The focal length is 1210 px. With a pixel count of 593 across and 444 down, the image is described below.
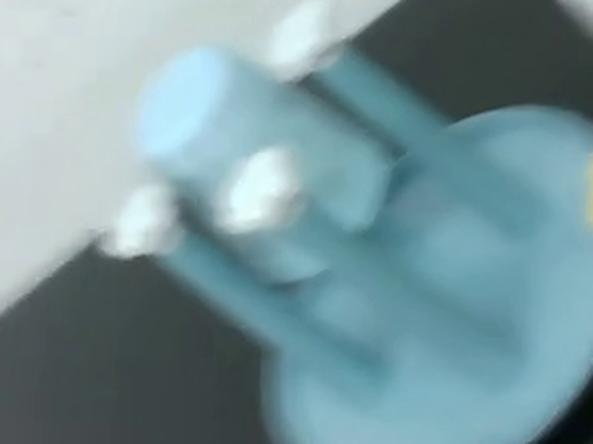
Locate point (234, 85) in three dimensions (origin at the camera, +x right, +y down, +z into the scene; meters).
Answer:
(-0.021, -0.045, 0.400)

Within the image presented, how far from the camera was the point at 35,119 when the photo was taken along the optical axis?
2.170ft

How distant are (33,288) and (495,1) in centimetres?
33.4

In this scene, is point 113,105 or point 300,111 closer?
point 300,111

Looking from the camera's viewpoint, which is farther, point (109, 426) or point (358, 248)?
point (109, 426)

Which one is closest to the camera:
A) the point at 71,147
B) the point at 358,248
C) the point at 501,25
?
the point at 358,248

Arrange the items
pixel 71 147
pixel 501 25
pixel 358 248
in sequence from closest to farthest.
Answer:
1. pixel 358 248
2. pixel 501 25
3. pixel 71 147

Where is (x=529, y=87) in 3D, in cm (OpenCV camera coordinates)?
(9.2, -5.4, 48.5)

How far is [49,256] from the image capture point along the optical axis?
2.431ft

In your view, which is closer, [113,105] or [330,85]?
[330,85]

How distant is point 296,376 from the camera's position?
1.597ft

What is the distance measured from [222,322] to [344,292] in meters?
0.086

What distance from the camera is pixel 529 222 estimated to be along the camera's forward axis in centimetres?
43.5

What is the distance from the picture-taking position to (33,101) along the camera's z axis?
2.139ft

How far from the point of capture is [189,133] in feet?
1.302

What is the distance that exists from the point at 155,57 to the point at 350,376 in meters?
0.254

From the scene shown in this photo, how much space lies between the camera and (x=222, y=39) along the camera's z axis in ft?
2.038

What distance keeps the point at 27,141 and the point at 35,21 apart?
0.084 meters

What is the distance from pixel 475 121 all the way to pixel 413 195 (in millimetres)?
39

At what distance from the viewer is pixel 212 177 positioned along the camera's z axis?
40.4 cm

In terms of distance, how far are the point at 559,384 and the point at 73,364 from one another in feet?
1.045

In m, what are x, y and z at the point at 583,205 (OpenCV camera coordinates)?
(0.100, -0.006, 0.428)

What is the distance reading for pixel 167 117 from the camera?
0.411 metres
